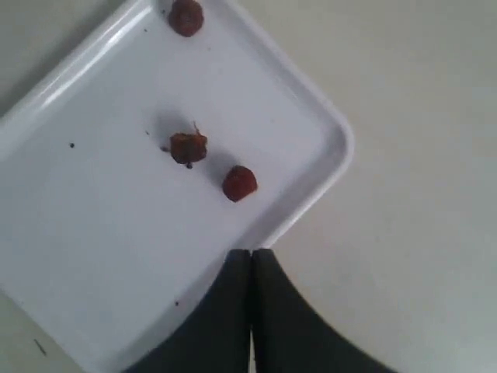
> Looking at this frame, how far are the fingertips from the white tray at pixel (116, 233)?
About 19.1cm
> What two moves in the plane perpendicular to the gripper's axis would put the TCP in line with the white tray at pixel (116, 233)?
Left by 9.6cm, then down by 6.8cm
